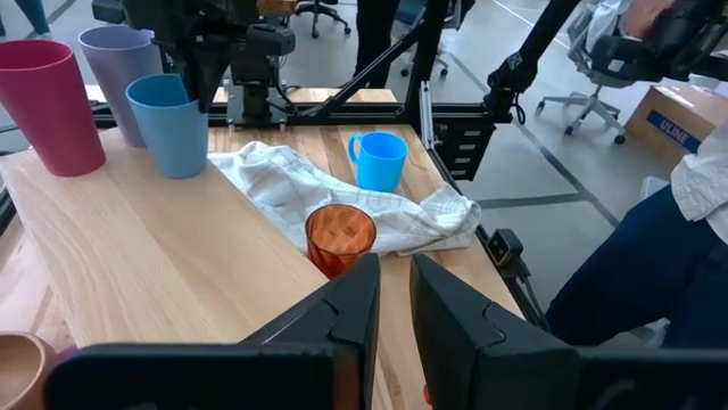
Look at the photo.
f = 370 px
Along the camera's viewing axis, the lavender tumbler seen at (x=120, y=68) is 15.8 in out.
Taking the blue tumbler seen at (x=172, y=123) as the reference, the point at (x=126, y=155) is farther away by 2.9 in.
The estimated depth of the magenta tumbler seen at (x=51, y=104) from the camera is 14.4 in.
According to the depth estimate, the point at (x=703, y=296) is 24.7 in from the camera.
